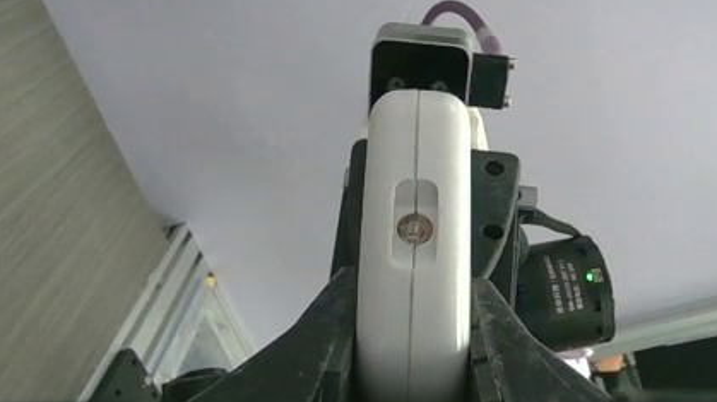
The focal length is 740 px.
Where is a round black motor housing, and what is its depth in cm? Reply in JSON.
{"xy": [565, 288], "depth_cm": 36.4}
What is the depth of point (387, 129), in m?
0.118
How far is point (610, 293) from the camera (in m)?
0.366
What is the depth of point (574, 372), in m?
0.090
